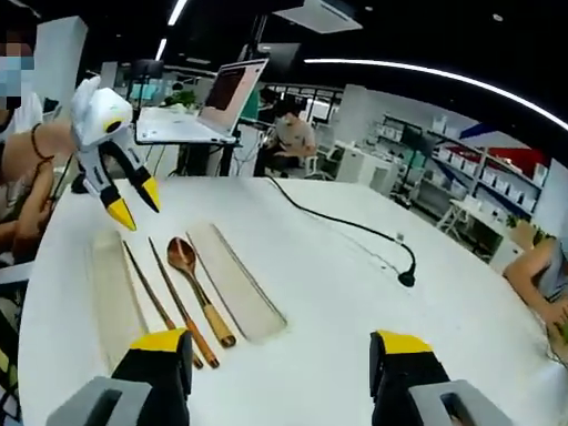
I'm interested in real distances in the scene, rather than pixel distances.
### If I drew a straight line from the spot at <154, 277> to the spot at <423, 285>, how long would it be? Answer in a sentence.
Measured point to point, the spot at <154, 277> and the spot at <423, 285> are 48.2 cm apart.

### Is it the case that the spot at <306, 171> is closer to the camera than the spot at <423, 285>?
no

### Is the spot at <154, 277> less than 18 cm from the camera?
no

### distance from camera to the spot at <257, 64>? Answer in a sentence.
The spot at <257, 64> lies at roughly 56.0 cm from the camera.

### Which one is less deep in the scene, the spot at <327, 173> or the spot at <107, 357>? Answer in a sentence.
The nearer to the camera, of the spot at <327, 173> and the spot at <107, 357>, is the spot at <107, 357>.

